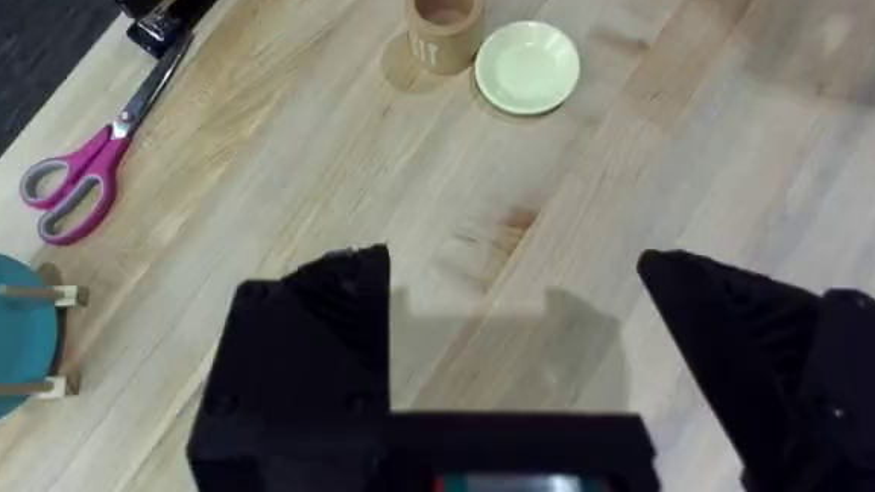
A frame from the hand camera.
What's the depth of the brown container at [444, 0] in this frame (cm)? 42.7 cm
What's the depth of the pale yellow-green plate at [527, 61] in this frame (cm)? 43.7 cm
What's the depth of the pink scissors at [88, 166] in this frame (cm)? 45.2 cm
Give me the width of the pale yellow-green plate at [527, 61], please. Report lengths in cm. 7.9 cm
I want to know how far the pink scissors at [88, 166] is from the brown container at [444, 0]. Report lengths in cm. 31.5 cm
